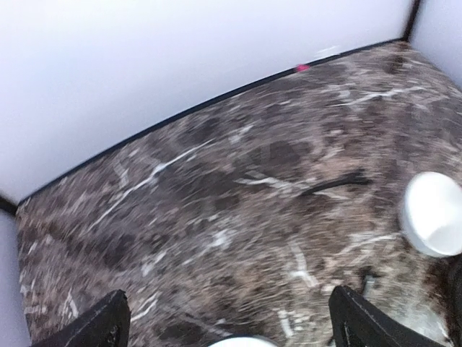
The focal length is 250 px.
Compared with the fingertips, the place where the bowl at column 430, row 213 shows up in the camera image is higher.
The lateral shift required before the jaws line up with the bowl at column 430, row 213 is 12.0in right.
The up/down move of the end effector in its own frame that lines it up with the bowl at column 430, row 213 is 3.1in down.
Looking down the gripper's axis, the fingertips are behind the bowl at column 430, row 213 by 6.7in.
